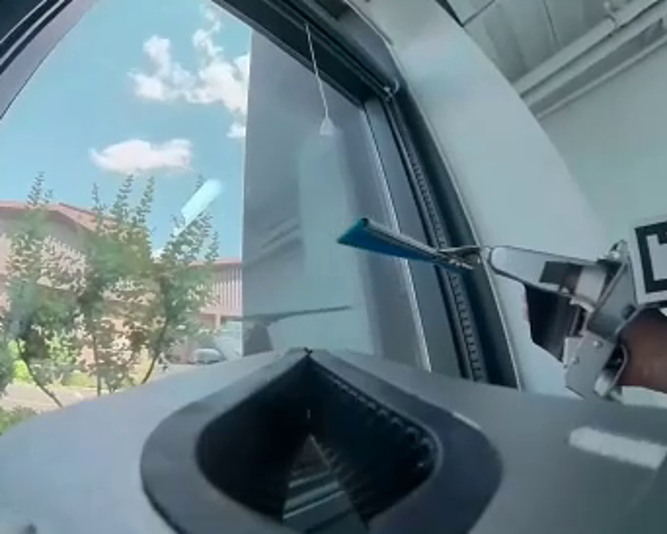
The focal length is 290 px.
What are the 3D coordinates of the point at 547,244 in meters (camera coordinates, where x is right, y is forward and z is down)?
(0.395, 0.493, -0.027)

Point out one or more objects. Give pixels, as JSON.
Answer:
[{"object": "squeegee", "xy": [428, 256]}]

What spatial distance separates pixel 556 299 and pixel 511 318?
330 mm

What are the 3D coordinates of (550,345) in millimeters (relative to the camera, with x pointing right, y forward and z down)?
(203, 251, 80)

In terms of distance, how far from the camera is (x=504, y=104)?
560 mm

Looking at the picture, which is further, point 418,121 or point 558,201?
point 418,121

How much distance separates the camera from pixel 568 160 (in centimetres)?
164.9

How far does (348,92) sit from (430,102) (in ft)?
0.738

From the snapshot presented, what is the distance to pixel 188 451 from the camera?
55 millimetres

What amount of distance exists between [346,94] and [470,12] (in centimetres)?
116.4

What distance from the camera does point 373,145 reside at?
70.7cm

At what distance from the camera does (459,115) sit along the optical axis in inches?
25.15

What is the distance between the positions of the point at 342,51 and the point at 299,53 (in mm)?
102

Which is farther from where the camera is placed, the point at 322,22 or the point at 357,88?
the point at 357,88

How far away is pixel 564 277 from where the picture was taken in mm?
223

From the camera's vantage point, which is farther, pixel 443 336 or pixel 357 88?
pixel 357 88

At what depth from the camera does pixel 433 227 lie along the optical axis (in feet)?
1.899

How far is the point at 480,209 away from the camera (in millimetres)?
589
